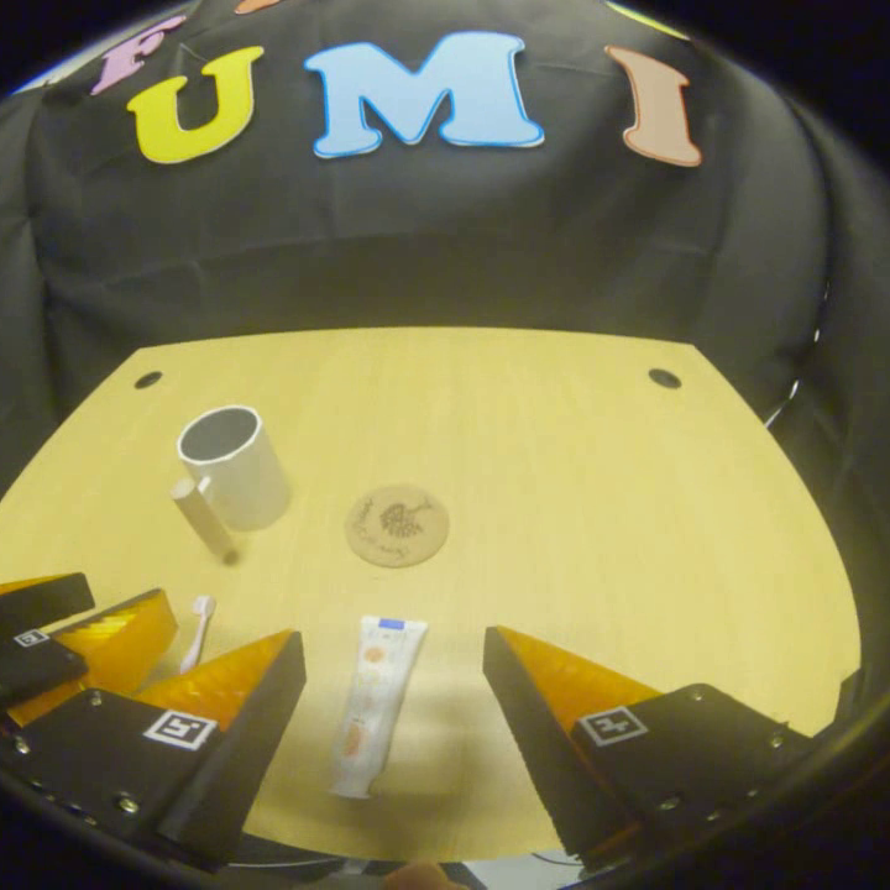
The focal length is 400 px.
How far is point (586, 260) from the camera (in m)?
0.505
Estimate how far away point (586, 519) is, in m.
0.342
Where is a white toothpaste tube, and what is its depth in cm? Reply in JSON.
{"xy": [389, 638], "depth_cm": 26.2}
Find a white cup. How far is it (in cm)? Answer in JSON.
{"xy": [246, 502], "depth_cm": 33.4}
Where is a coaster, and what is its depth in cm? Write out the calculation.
Location: (394, 527)
Edge pixels: (345, 526), (448, 526)
Span in pixels = 448 - 345 = 103 px
Actual span: about 9.3 cm
Depth = focal length * actual span / span in pixels = 400 * 9.3 / 103 = 36.1 cm
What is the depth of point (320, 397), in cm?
53.0
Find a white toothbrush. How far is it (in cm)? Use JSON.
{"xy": [203, 607], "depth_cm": 28.5}
